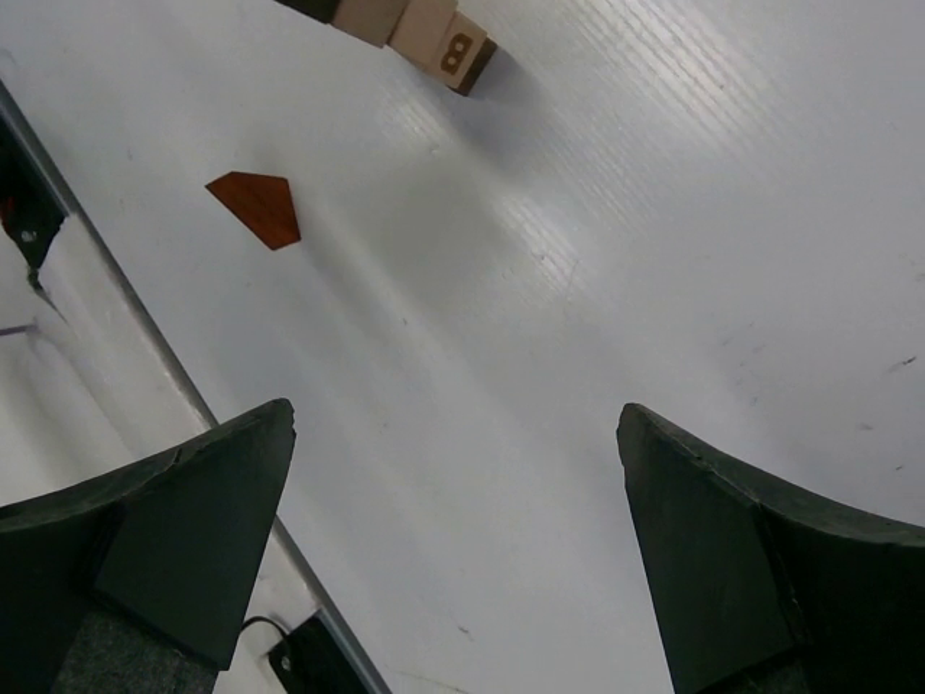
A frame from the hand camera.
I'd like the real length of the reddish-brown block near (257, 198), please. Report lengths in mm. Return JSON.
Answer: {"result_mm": 55}
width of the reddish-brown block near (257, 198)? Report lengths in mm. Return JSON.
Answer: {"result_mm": 38}
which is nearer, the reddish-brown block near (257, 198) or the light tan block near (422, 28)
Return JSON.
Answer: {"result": "light tan block"}
